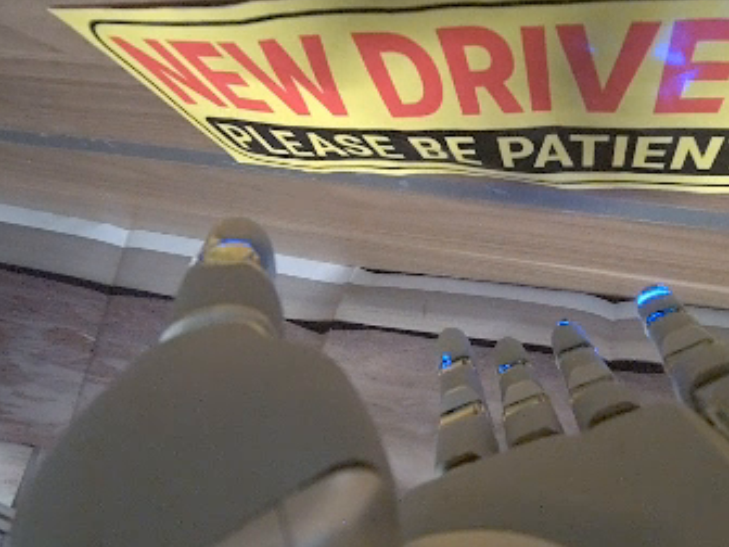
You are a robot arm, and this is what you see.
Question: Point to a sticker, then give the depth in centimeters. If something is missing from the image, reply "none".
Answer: 495,81, 15.9 cm

